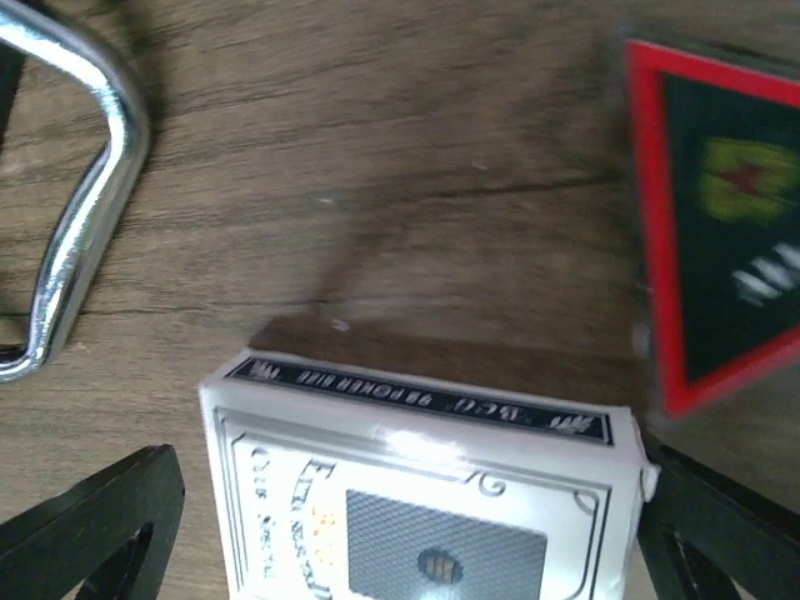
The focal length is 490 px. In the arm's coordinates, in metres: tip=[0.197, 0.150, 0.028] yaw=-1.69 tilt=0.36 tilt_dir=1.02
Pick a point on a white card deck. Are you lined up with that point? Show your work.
White card deck: pixel (425, 500)
Going straight down, the gripper lands at: (405, 476)
Offset right in the picture ≈ 0.005 m
Offset up in the picture ≈ -0.002 m
Picture right, in the arm's axes = (cos(yaw), sin(yaw)) = (cos(-1.69), sin(-1.69)) = (-0.119, -0.993)
Picture up, in the arm's axes = (-sin(yaw), cos(yaw)) = (0.993, -0.119)
Move = offset right × picture right + offset up × picture up = 0.005 × (-0.119, -0.993) + (-0.002) × (0.993, -0.119) = (-0.003, -0.005) m
New position = tip + move = (0.197, 0.150) + (-0.003, -0.005) = (0.194, 0.145) m
Distance to move = √((-0.003)² + (-0.005)²) = 0.006 m
Lined up (within 0.02 m)? 0.006 < 0.02, so yes
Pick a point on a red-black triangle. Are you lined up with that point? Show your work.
Red-black triangle: pixel (725, 250)
Going straight down, the gripper lands at: (405, 476)
Offset right in the picture ≈ 0.049 m
Offset up in the picture ≈ 0.047 m
Picture right, in the arm's axes = (cos(yaw), sin(yaw)) = (cos(-1.69), sin(-1.69)) = (-0.119, -0.993)
Picture up, in the arm's axes = (-sin(yaw), cos(yaw)) = (0.993, -0.119)
Move = offset right × picture right + offset up × picture up = 0.049 × (-0.119, -0.993) + 0.047 × (0.993, -0.119) = (0.041, -0.054) m
New position = tip + move = (0.197, 0.150) + (0.041, -0.054) = (0.238, 0.096) m
Distance to move = √(0.041² + (-0.054)²) = 0.068 m
Lined up (within 0.02 m)? 0.068 ≥ 0.02, so no
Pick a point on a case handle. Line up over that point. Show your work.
Case handle: pixel (98, 204)
Going straight down, the gripper lands at: (405, 476)
Offset right in the picture ≈ -0.077 m
Offset up in the picture ≈ 0.050 m
Picture right, in the arm's axes = (cos(yaw), sin(yaw)) = (cos(-1.69), sin(-1.69)) = (-0.119, -0.993)
Picture up, in the arm's axes = (-sin(yaw), cos(yaw)) = (0.993, -0.119)
Move = offset right × picture right + offset up × picture up = -0.077 × (-0.119, -0.993) + 0.050 × (0.993, -0.119) = (0.059, 0.071) m
New position = tip + move = (0.197, 0.150) + (0.059, 0.071) = (0.256, 0.221) m
Distance to move = √(0.059² + 0.071²) = 0.092 m
Already lined up (within 0.02 m)? 0.092 ≥ 0.02, so no
